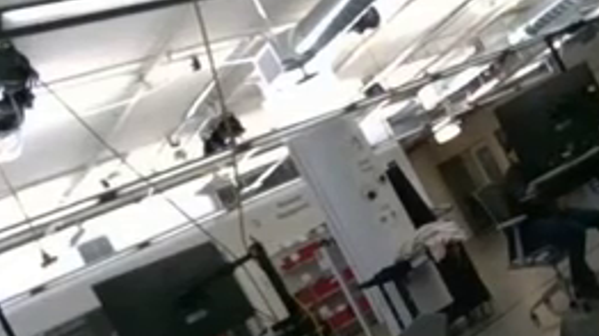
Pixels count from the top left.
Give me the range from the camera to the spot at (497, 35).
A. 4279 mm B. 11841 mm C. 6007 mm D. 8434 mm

A

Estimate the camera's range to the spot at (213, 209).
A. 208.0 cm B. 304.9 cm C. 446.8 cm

C

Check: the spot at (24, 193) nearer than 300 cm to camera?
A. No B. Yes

A

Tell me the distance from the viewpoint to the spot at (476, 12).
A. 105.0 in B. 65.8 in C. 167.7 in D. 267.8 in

C

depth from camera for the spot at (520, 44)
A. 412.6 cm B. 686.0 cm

A

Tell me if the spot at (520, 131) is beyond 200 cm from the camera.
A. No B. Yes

B

